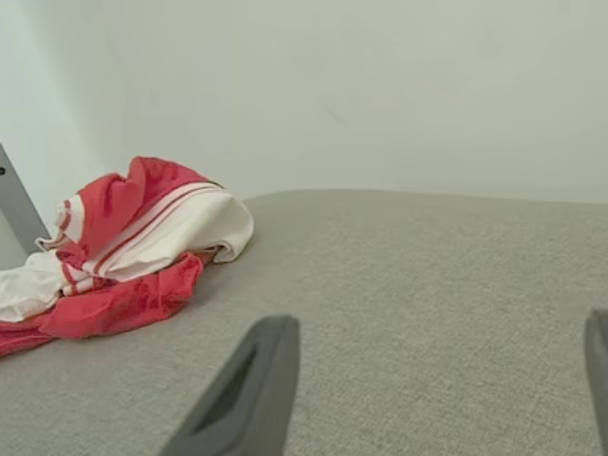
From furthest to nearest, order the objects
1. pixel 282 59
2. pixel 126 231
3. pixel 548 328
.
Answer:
pixel 282 59, pixel 126 231, pixel 548 328

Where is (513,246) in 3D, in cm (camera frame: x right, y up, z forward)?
(12.2, -0.9, 40.8)

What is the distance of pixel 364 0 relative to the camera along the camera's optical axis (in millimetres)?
748

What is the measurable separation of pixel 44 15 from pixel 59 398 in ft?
2.877

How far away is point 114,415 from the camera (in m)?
0.383

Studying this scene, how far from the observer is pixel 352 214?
0.553 m

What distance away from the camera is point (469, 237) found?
0.441 meters

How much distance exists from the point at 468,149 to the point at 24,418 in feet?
1.559

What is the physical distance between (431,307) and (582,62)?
0.344 meters

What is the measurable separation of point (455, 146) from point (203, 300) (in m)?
0.364

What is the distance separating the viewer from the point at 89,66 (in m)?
1.155

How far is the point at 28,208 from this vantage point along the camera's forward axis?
122.3 cm

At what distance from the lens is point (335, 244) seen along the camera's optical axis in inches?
19.49

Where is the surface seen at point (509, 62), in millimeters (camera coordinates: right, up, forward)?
(187, 153, 652)

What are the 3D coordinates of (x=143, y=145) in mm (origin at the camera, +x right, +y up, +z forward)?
(-223, 117, 1141)

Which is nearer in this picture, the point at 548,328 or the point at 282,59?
the point at 548,328

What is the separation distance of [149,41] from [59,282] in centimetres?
59.0

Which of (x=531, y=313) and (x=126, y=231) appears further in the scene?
(x=126, y=231)

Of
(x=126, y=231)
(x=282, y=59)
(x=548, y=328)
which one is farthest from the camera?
(x=282, y=59)

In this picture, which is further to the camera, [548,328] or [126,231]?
[126,231]

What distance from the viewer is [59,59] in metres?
1.200

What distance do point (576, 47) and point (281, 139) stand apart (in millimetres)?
416

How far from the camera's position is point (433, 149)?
2.488ft
